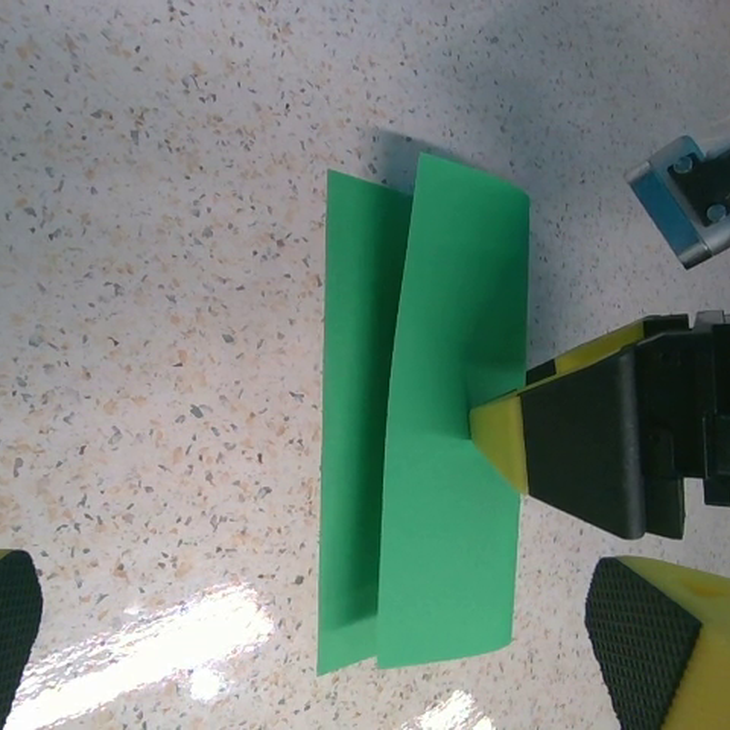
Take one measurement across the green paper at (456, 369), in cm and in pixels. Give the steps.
Real span ≈ 19.5 cm
Endpoints: (442, 659), (467, 168)
Span in pixels = √((467 - 442)² + (659 - 168)²) = 492 px
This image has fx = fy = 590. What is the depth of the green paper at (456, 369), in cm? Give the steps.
Depth = focal length × real span / span in pixels = 590 × 19.5 / 492 = 23.4 cm
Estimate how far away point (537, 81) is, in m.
0.320
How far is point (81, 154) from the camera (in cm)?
16.8
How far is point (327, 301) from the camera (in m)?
0.224
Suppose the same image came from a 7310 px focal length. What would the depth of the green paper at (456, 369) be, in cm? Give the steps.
Depth = focal length × real span / span in pixels = 7310 × 19.5 / 492 = 289.7 cm
